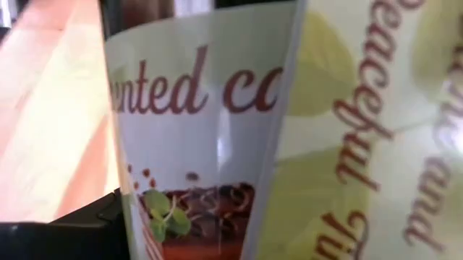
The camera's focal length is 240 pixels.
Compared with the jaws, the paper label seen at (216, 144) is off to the left.
